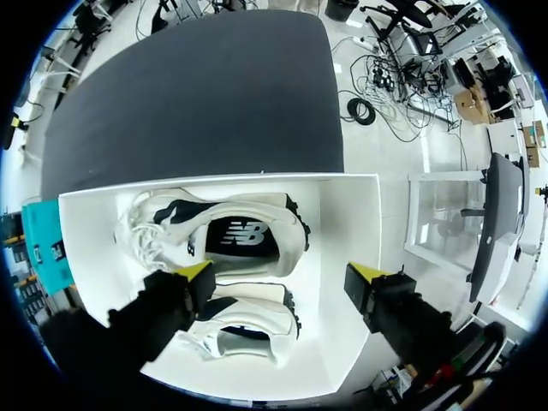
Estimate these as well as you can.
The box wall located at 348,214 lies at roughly 17 centimetres from the camera.
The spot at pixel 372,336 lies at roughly 118 centimetres from the camera.
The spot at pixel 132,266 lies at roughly 25 centimetres from the camera.
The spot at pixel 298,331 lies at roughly 20 centimetres from the camera.
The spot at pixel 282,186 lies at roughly 25 centimetres from the camera.
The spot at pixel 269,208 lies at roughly 17 centimetres from the camera.
